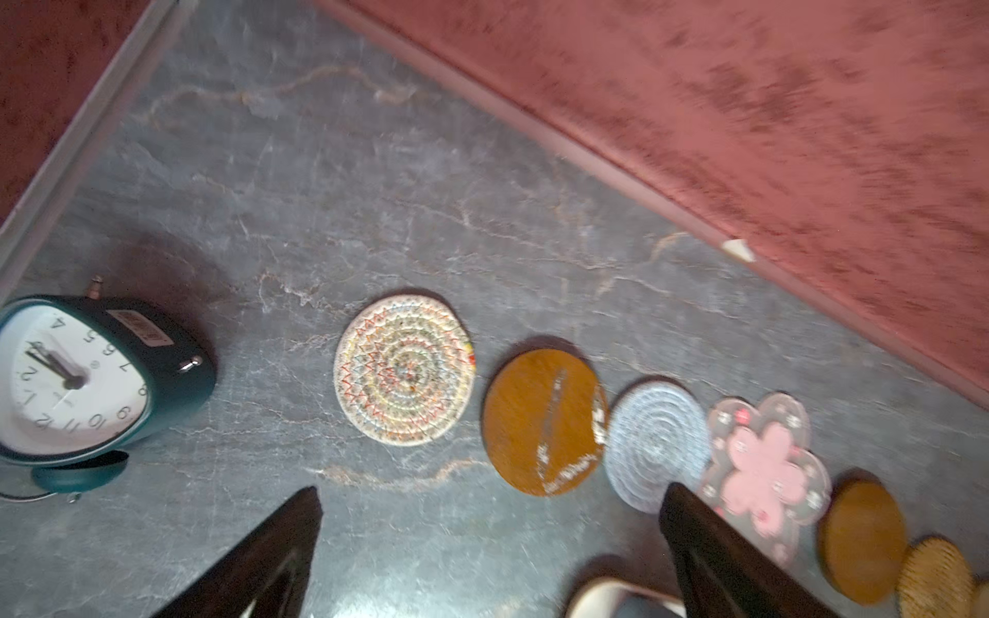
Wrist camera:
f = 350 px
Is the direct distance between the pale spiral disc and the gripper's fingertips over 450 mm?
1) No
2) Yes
1)
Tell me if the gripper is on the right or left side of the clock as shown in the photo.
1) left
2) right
2)
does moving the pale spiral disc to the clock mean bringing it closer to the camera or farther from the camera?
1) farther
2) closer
2)
